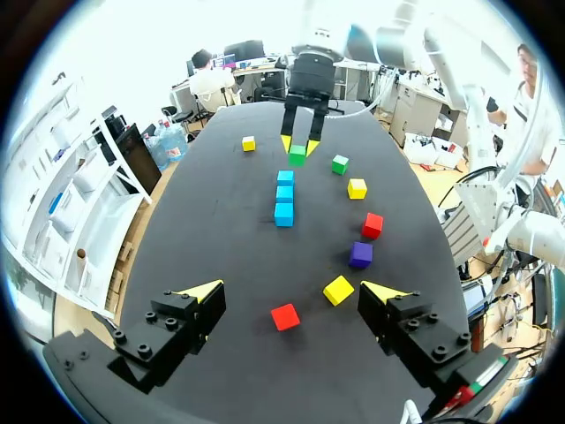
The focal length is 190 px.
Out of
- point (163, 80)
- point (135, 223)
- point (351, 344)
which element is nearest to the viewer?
point (351, 344)

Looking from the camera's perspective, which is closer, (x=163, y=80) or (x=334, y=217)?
(x=334, y=217)

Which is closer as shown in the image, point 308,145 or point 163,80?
point 308,145

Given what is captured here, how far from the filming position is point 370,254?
264 mm

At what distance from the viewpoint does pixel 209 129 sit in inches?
24.01

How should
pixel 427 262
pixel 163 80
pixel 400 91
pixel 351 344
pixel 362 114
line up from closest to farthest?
pixel 351 344
pixel 427 262
pixel 362 114
pixel 400 91
pixel 163 80

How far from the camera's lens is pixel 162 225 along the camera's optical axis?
1.141ft

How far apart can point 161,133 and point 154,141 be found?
0.131 meters

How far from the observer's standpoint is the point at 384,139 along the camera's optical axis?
20.39 inches

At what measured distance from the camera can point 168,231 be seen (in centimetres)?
33.7

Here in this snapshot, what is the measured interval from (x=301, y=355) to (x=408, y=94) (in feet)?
7.425

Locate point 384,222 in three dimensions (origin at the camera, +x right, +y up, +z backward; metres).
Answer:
(0.183, -0.012, -0.332)

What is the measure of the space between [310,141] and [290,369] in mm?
372

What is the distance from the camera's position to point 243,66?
186.6 cm

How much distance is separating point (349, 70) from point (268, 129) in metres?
2.579

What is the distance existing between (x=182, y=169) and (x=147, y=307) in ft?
1.273

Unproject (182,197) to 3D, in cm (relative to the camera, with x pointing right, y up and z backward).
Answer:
(-26.5, 4.6, -39.7)

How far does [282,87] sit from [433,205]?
2.221 metres

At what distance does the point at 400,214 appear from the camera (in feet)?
1.119

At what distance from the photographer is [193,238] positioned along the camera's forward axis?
1.074ft

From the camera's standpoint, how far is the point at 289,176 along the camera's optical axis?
372 millimetres

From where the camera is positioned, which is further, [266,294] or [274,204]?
[274,204]

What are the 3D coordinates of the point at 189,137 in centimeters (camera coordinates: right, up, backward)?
(-139.9, 108.5, -212.0)
